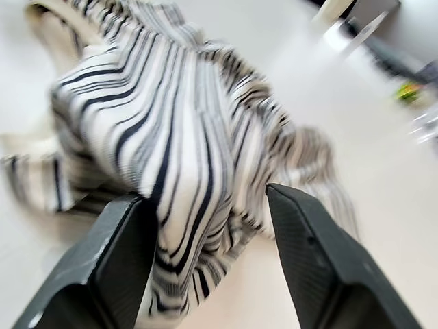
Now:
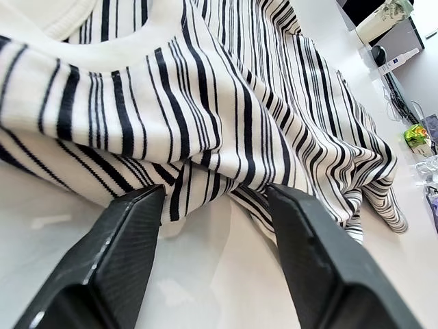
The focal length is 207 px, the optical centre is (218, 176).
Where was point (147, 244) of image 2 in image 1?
on the gripper
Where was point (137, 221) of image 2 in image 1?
on the gripper
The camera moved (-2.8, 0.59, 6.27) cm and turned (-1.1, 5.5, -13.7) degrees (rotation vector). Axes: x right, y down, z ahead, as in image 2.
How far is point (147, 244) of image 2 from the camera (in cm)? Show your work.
Same point in image 1: it moves with the camera, so can't triangulate
Depth: about 8.0 cm
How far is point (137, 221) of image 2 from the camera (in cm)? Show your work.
Same point in image 1: it moves with the camera, so can't triangulate
Depth: about 7.1 cm
